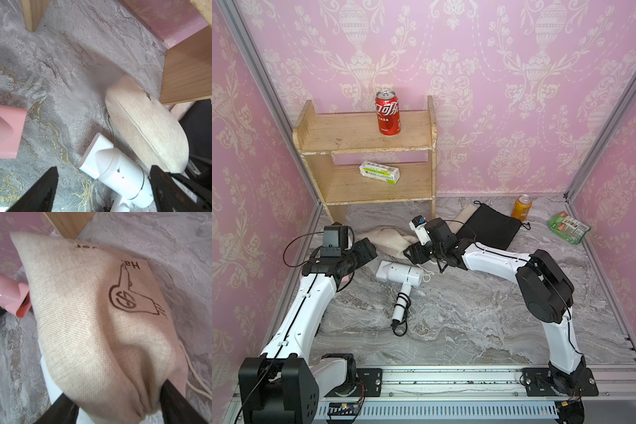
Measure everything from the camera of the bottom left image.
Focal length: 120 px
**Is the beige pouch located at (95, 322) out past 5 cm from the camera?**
yes

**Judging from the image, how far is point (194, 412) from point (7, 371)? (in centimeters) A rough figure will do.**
34 cm

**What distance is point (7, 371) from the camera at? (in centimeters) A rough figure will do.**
28 cm

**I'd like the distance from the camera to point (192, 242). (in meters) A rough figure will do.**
0.20 m

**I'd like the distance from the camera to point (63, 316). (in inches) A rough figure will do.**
3 in

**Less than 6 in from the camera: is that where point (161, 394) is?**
yes

